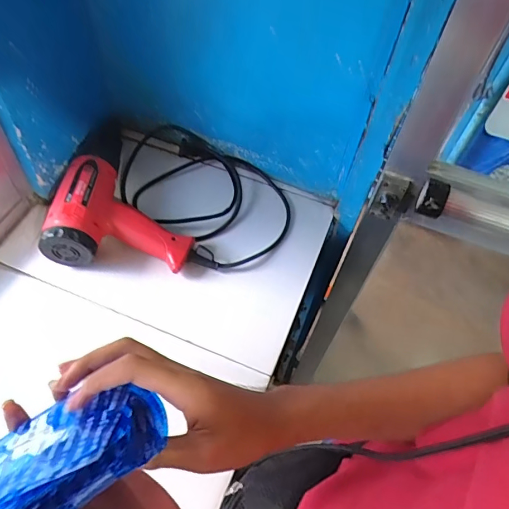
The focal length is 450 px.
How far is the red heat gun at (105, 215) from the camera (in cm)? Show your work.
Opposite edges: (50, 200), (291, 216)
True size: about 36.0 cm
Size in pixels = sqrt((291 - 50)^2 + (216 - 200)^2) = 242 px
Distance = focal length * true size / size in pixels = 450 * 36.0 / 242 = 66.9 cm
